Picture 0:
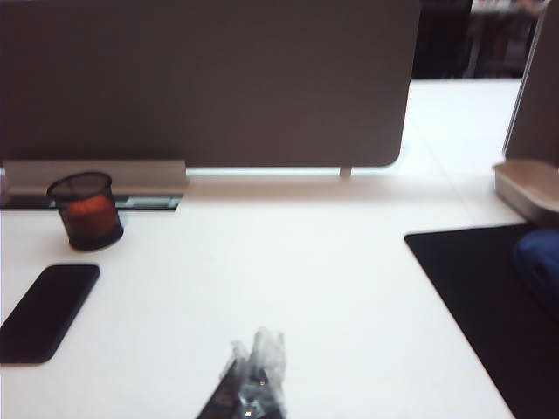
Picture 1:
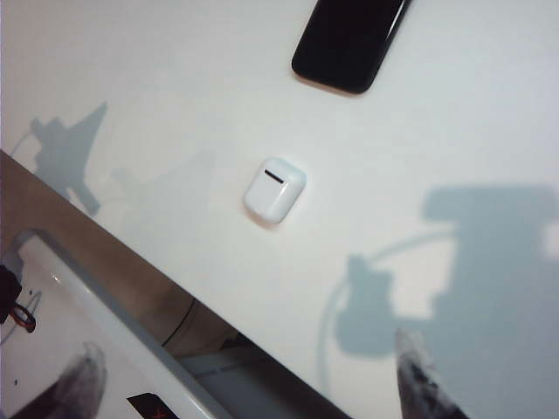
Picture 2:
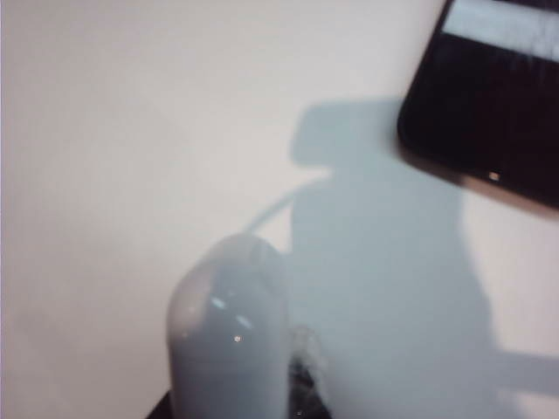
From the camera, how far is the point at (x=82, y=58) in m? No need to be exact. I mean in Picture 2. Approx. 0.23 m
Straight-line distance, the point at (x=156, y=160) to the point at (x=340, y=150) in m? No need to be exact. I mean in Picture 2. Approx. 0.10 m
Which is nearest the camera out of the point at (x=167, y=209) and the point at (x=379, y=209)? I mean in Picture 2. The point at (x=379, y=209)
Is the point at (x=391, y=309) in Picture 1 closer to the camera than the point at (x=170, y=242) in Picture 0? Yep
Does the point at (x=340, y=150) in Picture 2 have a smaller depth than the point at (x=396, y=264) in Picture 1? Yep
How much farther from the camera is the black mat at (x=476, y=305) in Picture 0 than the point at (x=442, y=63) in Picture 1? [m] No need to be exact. 0.19 m
